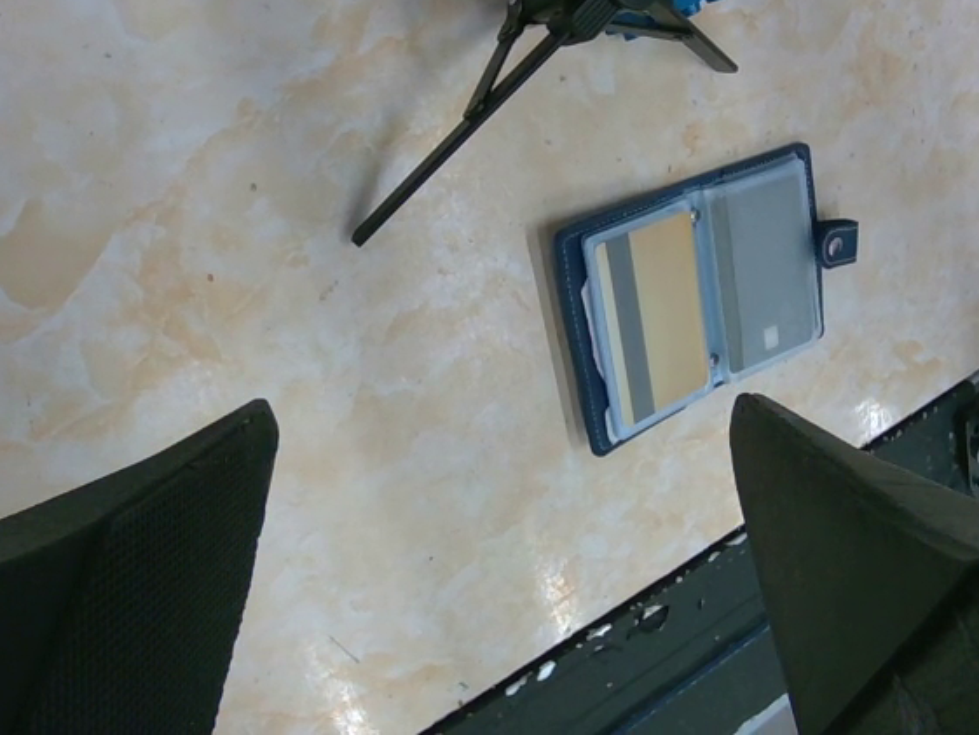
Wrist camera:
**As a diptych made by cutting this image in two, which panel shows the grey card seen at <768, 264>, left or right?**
Right

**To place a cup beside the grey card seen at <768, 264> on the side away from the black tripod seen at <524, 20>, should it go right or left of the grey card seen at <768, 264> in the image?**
Right

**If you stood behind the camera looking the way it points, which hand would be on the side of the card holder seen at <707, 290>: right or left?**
Right

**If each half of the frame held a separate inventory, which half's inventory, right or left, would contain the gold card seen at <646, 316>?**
Right

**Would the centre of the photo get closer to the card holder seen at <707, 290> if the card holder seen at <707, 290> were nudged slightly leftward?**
Yes

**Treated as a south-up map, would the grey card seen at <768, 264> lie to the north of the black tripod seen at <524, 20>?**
Yes

